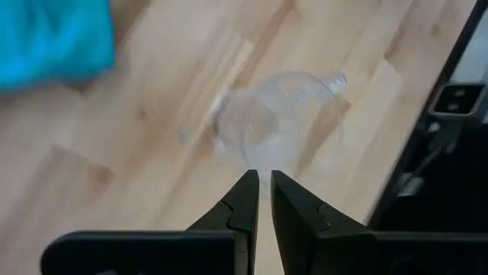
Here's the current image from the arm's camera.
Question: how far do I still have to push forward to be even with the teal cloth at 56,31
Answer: 0.067 meters

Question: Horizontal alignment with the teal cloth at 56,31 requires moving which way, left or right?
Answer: Left

